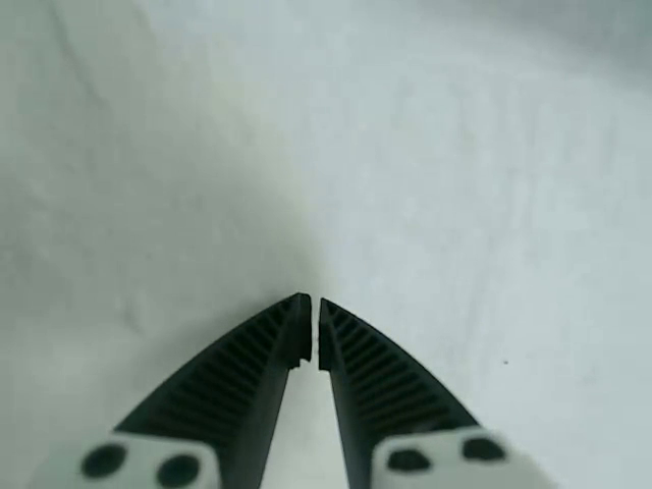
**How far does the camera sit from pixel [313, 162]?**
120 mm

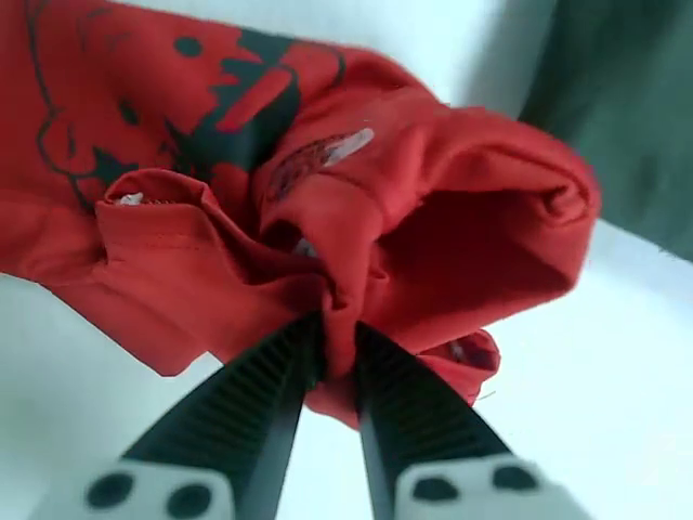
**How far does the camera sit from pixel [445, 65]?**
189 mm

